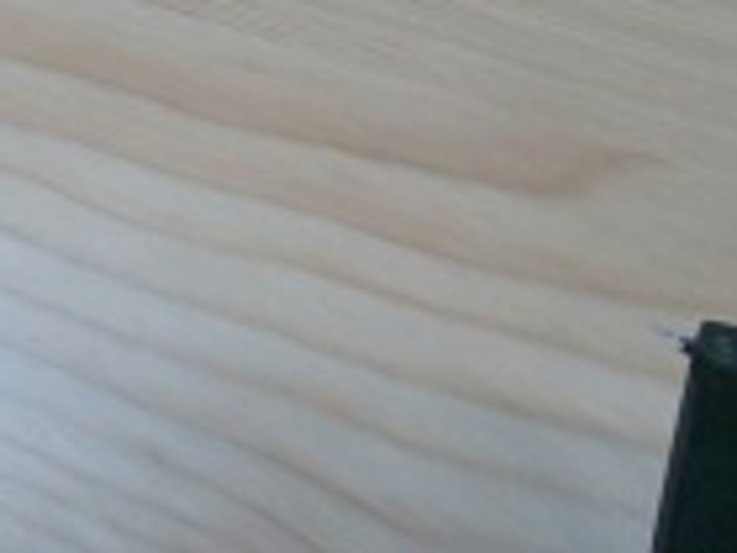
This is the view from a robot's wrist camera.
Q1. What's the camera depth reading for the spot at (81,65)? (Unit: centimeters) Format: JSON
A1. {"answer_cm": 16.5}

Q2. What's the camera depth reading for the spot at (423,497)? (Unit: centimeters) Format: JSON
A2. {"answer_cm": 13.3}

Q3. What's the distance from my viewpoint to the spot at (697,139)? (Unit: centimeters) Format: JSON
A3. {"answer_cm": 17.4}

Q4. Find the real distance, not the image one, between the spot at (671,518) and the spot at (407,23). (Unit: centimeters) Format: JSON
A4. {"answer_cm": 10.1}

